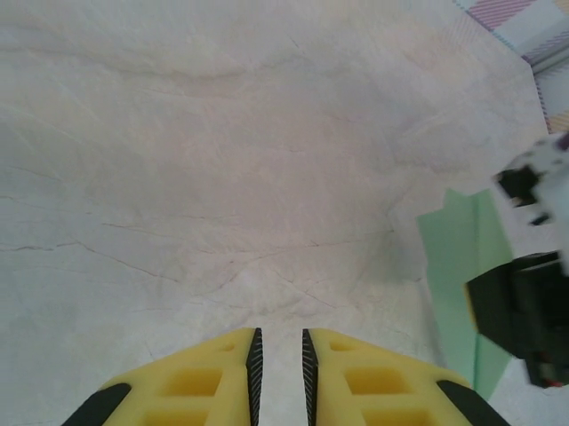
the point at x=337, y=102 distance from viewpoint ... 34 cm
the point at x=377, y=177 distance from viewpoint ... 34 cm
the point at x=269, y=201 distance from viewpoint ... 27 cm
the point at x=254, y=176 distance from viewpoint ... 26 cm
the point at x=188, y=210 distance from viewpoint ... 23 cm
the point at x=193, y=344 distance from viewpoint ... 21 cm
